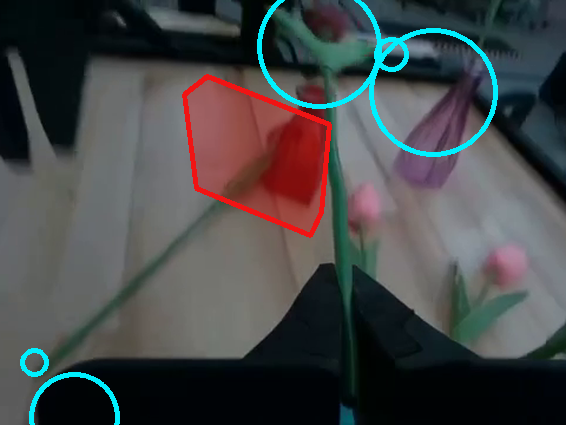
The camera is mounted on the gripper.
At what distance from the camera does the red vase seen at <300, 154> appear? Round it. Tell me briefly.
Looks like 36 centimeters.
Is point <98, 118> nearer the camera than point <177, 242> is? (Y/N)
N
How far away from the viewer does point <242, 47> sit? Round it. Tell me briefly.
The camera is 58 centimeters from point <242, 47>.
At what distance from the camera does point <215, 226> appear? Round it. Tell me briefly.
Maybe 36 centimeters.
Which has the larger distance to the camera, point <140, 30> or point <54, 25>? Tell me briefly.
Point <140, 30> is deeper.
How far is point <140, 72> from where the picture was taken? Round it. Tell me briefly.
I'd estimate 52 centimeters.
